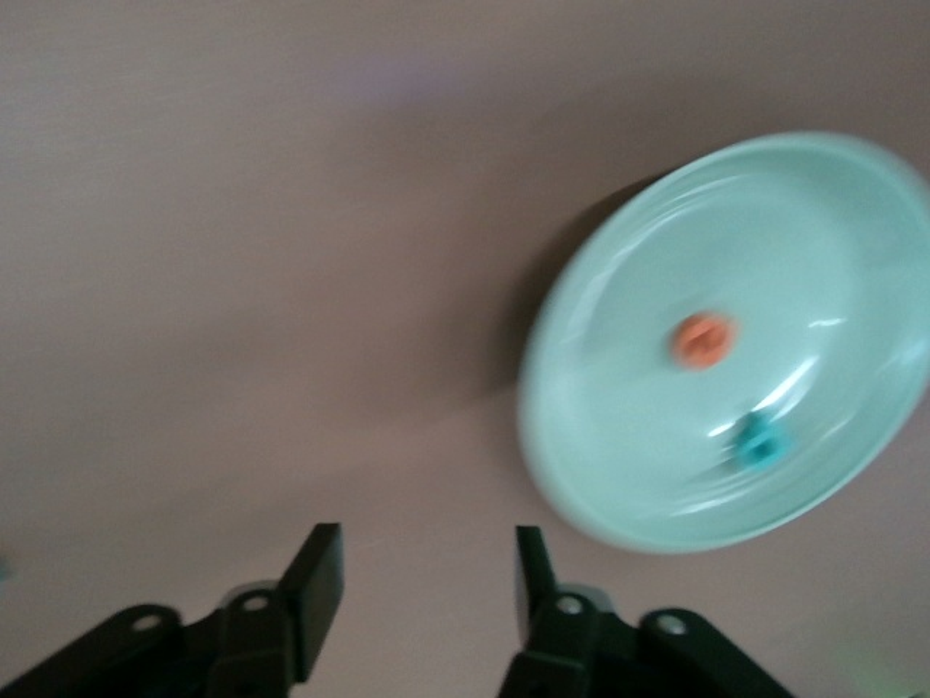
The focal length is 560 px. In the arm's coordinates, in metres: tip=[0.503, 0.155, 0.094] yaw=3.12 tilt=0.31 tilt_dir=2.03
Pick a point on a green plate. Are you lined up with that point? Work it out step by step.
Green plate: at (789, 233)
Going straight down, the gripper lands at: (410, 402)
Gap right in the picture ≈ 0.171 m
Gap up in the picture ≈ 0.070 m
Picture right, in the arm's axes = (cos(yaw), sin(yaw)) = (cos(3.12), sin(3.12)) = (-1.000, 0.022)
Picture up, in the arm's axes = (-sin(yaw), cos(yaw)) = (-0.022, -1.000)
Move = gap right × picture right + gap up × picture up = 0.171 × (-1.000, 0.022) + 0.070 × (-0.022, -1.000) = (-0.173, -0.066) m
Goal = tip + move = (0.503, 0.155) + (-0.173, -0.066) = (0.330, 0.089) m
Distance to move = √((-0.173)² + (-0.066)²) = 0.185 m
Lined up (within 0.02 m)? 0.185 ≥ 0.02, so no
